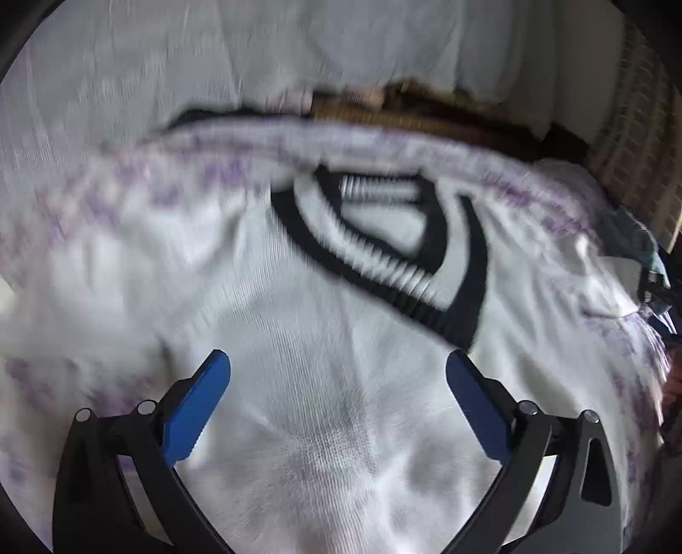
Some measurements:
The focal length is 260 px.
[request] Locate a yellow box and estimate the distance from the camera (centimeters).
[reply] I can't see the yellow box here.
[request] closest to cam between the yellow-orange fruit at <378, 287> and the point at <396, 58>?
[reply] I'd need a view that shows the yellow-orange fruit, and this one doesn't.
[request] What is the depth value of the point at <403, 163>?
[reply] 30.0 centimetres
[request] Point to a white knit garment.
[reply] <324, 383>
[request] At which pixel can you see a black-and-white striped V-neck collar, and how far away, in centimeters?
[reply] <384, 273>, 19.4 centimetres
